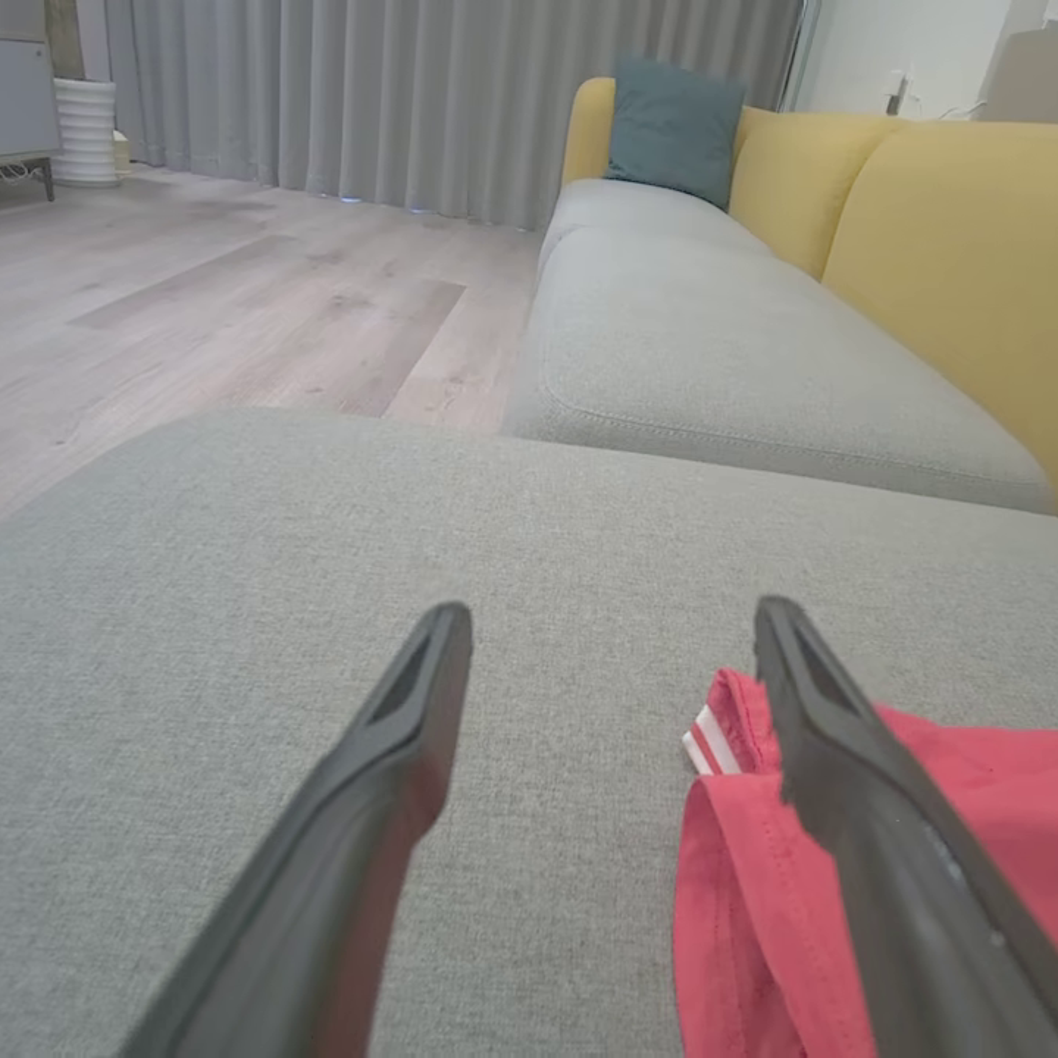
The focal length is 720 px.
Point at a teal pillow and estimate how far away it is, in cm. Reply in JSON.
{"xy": [676, 108], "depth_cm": 247.2}
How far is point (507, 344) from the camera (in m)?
1.881
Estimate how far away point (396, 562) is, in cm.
32.7
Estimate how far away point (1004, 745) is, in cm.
26.2
